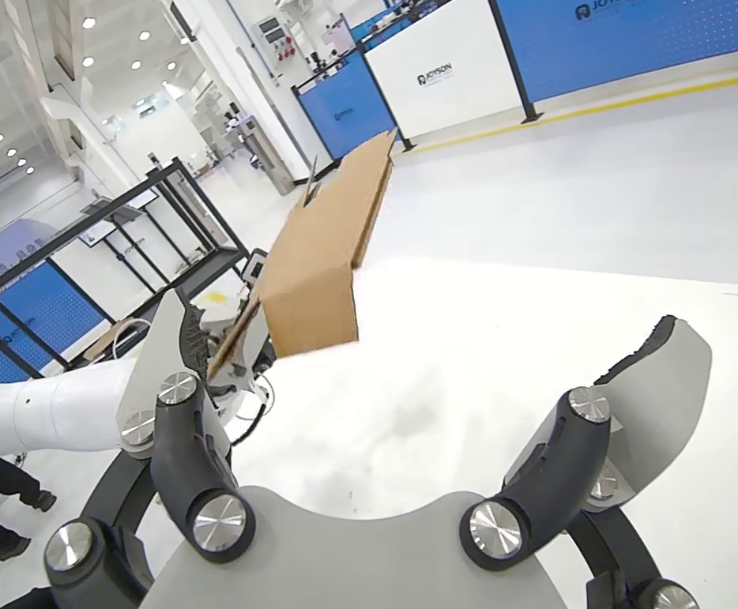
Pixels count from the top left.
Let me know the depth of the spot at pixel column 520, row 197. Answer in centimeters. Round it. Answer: Roughly 212 centimeters.
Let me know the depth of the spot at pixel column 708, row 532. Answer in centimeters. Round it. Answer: Roughly 29 centimeters.
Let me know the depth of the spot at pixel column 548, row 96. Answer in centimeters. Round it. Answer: Roughly 270 centimeters.
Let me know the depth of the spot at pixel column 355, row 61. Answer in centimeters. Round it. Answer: Roughly 346 centimeters.
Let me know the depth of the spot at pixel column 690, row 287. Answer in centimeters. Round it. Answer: Roughly 45 centimeters.
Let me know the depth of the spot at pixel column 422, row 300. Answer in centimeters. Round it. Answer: Roughly 70 centimeters.
